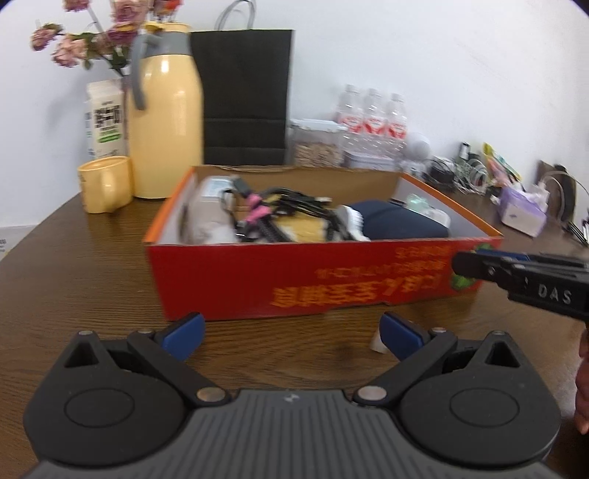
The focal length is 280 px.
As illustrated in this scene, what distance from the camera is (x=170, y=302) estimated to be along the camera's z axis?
189 mm

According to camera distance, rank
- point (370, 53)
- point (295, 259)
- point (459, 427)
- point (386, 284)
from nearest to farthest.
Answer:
point (459, 427)
point (295, 259)
point (386, 284)
point (370, 53)

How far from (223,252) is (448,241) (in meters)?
0.181

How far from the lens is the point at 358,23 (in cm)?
52.1

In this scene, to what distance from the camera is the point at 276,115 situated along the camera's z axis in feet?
1.717

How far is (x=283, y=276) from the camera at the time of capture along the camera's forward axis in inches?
7.59

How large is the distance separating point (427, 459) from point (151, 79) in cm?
49.5

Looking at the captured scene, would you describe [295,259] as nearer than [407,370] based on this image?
No

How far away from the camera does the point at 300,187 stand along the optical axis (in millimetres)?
403

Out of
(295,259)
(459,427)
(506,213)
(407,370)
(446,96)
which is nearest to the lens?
(459,427)

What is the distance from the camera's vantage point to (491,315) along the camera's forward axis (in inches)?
8.98

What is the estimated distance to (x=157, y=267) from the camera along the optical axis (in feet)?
0.563

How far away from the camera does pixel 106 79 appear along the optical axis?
49.5 cm

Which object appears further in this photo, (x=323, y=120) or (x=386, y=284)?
(x=323, y=120)

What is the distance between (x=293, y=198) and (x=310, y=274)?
0.295 ft

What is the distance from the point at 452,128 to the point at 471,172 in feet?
0.488

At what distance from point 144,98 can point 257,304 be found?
0.361 metres

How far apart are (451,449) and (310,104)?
2.324 feet

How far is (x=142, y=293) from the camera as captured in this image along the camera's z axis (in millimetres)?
228

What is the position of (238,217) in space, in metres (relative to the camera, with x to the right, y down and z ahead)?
(-0.048, -0.025, 0.241)

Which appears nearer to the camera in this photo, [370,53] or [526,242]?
[526,242]

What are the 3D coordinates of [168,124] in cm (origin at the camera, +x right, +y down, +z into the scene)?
(-20.0, -19.6, 38.1)

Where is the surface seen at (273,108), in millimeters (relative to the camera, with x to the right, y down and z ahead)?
(-40, -283, 515)
